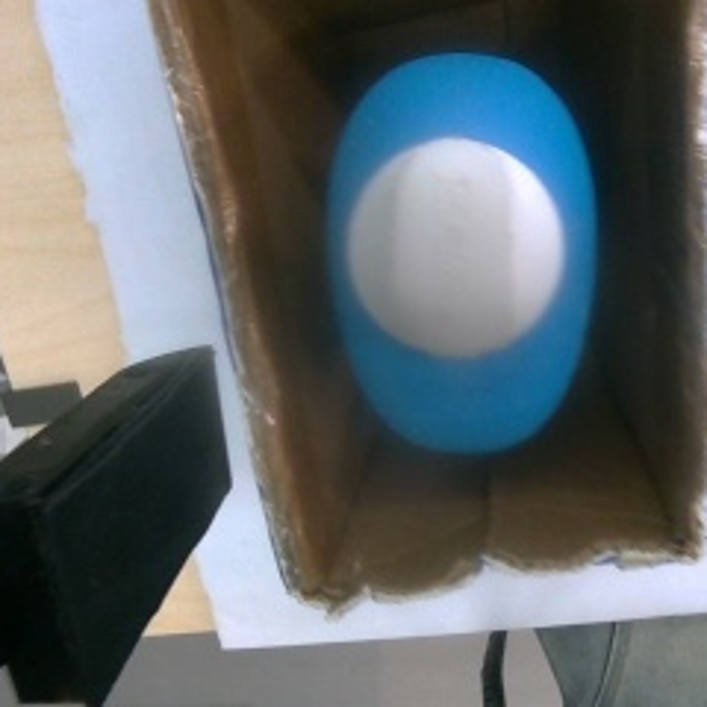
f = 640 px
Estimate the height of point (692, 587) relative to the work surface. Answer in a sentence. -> Its height is 0.0 in.
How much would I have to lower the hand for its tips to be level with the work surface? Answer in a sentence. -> The tips are 7.2 in up.
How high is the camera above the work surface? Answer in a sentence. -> It's 11.4 in up.
